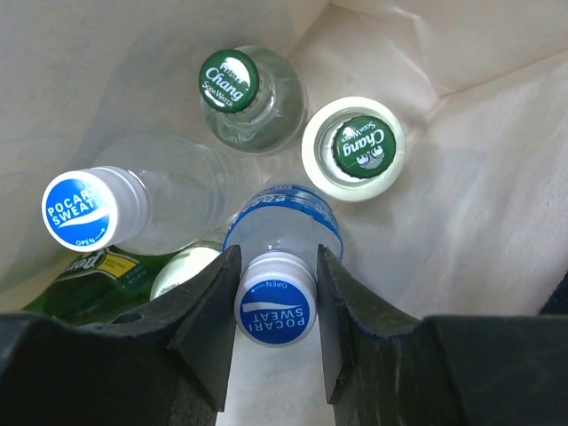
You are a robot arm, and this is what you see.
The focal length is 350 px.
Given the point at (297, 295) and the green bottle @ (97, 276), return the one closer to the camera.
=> the point at (297, 295)
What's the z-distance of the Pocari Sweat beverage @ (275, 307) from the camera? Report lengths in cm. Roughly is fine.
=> 12 cm
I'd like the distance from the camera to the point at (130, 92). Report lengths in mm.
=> 177 mm
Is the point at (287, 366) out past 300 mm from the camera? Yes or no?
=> no
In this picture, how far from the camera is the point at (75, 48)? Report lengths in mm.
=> 133 mm
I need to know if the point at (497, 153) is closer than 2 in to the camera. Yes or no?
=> no
